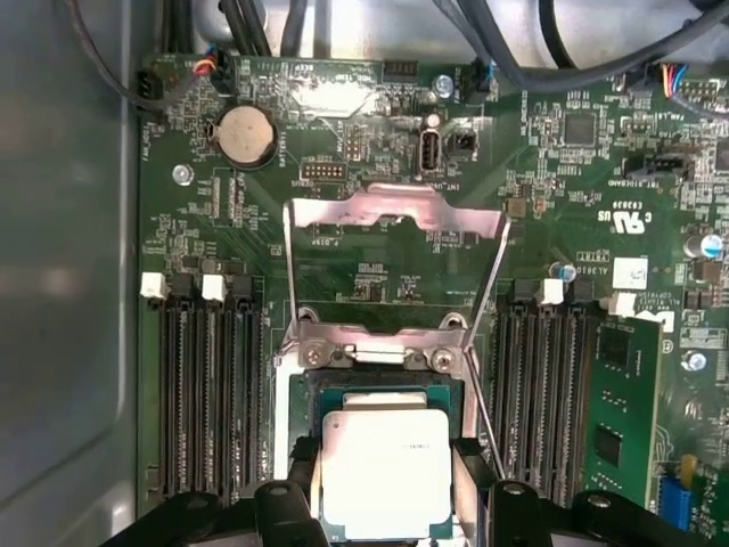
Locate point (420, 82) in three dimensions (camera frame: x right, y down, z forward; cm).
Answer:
(2.2, -7.2, 16.5)

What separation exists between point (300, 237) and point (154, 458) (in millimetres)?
100

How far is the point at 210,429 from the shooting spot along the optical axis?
0.168m

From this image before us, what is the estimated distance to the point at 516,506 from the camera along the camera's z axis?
99mm

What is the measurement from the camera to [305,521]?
0.307 feet

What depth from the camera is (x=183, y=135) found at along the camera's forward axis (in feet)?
0.542

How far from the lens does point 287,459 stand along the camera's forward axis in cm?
17.0

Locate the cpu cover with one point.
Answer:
(393, 211)

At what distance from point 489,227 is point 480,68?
0.055 metres

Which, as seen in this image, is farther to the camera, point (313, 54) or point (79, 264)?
point (313, 54)

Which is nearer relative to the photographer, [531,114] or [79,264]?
[79,264]

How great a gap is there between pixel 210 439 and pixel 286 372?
39mm

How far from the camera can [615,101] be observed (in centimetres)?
16.7

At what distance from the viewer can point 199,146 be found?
0.165 meters

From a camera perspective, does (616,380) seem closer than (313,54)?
Yes

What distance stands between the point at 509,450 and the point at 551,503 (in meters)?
0.062

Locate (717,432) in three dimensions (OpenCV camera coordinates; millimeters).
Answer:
(137, 59, 172)

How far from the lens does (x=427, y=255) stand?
0.168 meters
